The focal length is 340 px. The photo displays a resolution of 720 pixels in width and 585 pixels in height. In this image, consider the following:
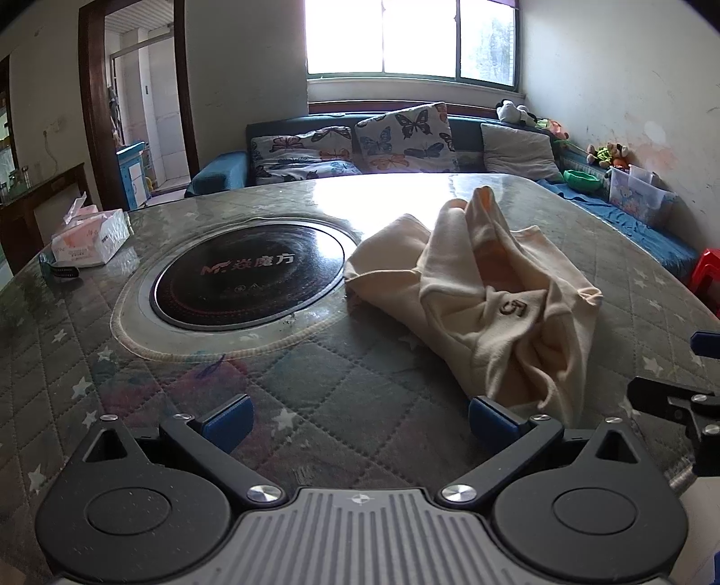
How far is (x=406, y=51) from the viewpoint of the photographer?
7.334 ft

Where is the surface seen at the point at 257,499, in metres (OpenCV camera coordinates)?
(-0.022, 0.038, 0.061)

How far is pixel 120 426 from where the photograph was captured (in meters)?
0.075

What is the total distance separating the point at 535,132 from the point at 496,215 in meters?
2.377

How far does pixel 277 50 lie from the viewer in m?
1.568

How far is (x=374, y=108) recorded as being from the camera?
221.0cm

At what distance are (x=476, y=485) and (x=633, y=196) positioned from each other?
7.311ft

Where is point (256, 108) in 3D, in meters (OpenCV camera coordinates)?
(-0.686, -1.364, 1.784)

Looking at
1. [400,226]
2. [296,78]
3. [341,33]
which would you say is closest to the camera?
[400,226]

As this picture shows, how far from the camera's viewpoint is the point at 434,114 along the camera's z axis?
1805 mm

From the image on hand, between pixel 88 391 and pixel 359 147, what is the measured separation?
2005mm

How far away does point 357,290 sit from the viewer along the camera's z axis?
0.286 meters

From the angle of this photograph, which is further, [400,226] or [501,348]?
[400,226]

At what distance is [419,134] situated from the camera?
1836 mm

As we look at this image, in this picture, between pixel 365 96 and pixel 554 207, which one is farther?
pixel 365 96

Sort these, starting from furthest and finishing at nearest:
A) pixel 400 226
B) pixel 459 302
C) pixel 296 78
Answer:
pixel 296 78 > pixel 400 226 > pixel 459 302

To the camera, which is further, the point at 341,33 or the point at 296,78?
the point at 341,33

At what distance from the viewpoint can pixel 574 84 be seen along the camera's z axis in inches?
70.46

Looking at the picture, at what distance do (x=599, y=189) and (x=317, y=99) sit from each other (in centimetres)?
224.6

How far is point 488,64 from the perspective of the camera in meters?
2.341

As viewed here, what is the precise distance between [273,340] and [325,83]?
9.117 ft

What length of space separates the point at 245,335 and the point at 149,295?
0.162 m

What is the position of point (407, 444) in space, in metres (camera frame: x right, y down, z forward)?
(0.027, 0.075, 0.188)
